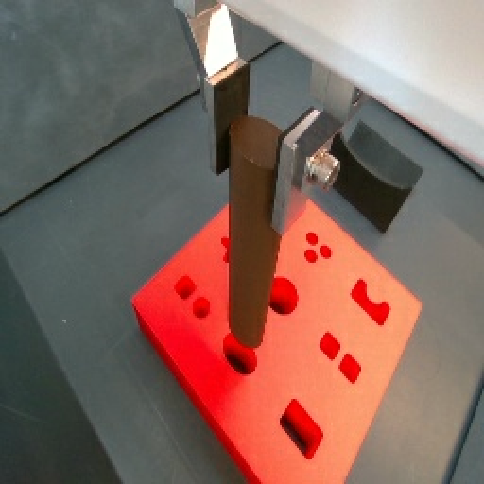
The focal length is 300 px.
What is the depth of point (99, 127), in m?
0.443
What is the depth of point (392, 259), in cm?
42.0
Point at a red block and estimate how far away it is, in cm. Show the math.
Pixel: (199, 350)
Opposite edges: (208, 418), (373, 257)
Apparent size = √((373 - 208)² + (418 - 257)²) = 231 px
True size ≈ 23.3 cm
Distance from the camera = focal length × true size / apparent size = 300 × 23.3 / 231 = 30.3 cm
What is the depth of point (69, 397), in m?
0.288
